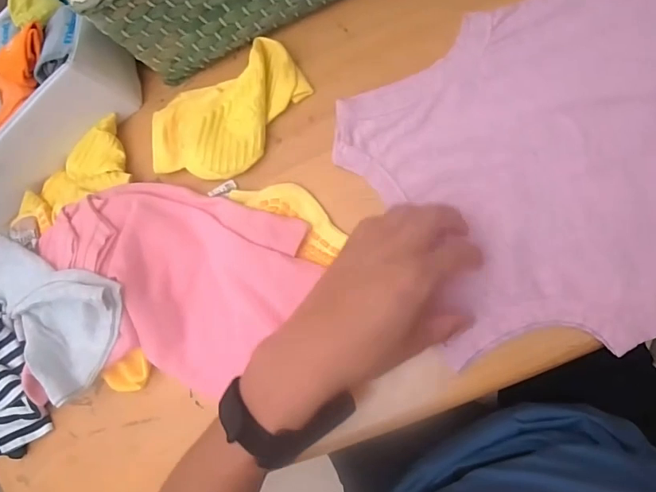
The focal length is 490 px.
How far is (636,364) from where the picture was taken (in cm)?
52.3

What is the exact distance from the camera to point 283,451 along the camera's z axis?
308 mm

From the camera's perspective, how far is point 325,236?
40.2 centimetres

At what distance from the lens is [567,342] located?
1.128ft

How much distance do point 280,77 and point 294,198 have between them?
0.371 feet

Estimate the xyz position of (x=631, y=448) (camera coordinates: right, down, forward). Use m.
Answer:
(0.292, 0.188, 0.378)

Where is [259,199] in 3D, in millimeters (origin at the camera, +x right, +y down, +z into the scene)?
(-58, -40, 416)

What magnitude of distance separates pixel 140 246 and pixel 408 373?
25.9cm

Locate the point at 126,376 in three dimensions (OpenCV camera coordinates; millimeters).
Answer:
(-198, 116, 435)

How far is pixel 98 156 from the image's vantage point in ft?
1.57

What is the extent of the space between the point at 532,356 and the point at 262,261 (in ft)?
0.75

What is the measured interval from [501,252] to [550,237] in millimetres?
42

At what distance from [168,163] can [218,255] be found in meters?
0.11

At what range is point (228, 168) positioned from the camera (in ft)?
1.40

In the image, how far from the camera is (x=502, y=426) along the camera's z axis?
45.0 cm

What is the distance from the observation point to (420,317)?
297mm

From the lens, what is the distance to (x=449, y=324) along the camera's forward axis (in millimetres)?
327

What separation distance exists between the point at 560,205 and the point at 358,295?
181 mm
